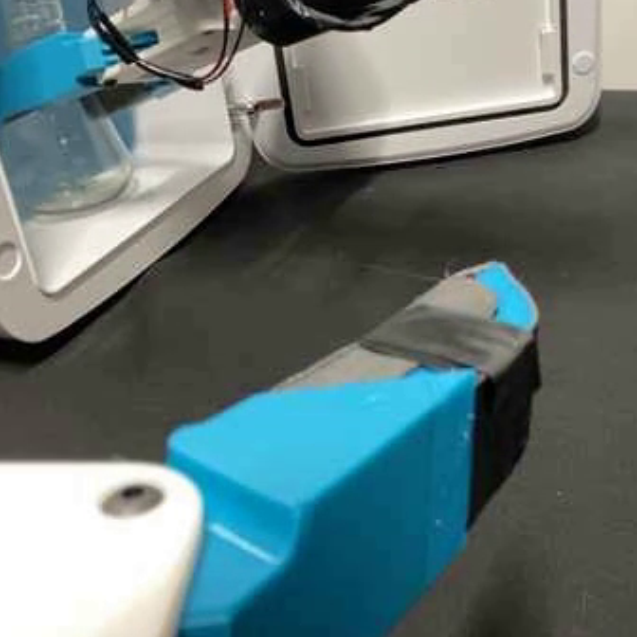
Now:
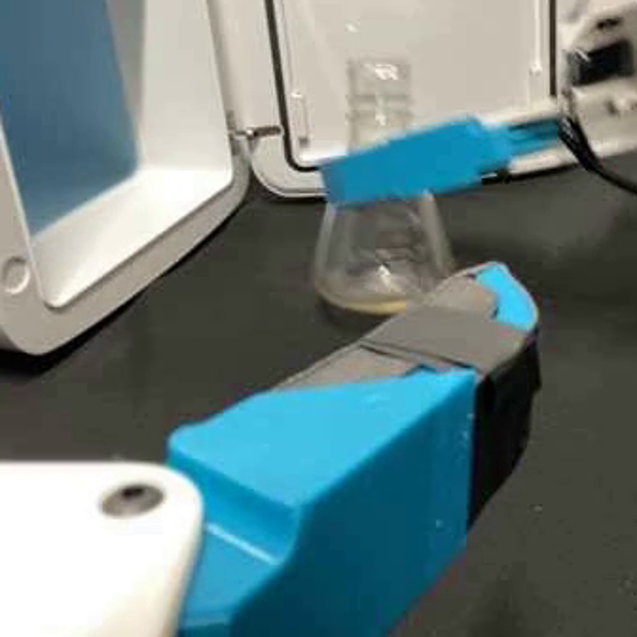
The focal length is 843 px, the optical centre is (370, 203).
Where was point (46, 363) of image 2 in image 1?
[43, 351]
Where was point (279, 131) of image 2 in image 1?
[280, 104]
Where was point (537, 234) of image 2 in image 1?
[551, 202]
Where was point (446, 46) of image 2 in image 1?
[451, 9]
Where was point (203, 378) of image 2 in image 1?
[206, 362]
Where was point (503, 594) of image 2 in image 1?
[524, 587]
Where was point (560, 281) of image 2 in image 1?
[576, 251]
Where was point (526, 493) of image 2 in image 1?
[545, 477]
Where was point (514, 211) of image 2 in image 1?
[526, 179]
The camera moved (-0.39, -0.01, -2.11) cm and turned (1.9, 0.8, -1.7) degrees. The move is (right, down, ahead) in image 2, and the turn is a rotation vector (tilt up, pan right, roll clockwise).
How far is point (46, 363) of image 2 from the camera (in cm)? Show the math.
In image 1: (43, 351)
Lens distortion: small
Without the rotation = (43, 351) rotated by (-1.9, -0.8, 1.7) degrees = (23, 371)
Parallax in x = 23 - 46 = -23 px
Pixels from centre = 23 - 370 = -347 px
Depth = (focal length × move right - pixels from centre × move ahead) / parallax = (843 × (-0.39) - (-347) × (-2.11)) / (-23) = (-328.77 - 732.17) / (-23) = -1060.94 / (-23) = 46.1 cm
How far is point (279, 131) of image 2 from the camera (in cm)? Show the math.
In image 1: (280, 104)
Lens distortion: small
Without the rotation = (280, 104) rotated by (-1.9, -0.8, 1.7) degrees = (271, 129)
Parallax in x = 271 - 279 = -8 px, too small to triangulate
Depth ≈ 63.0 cm
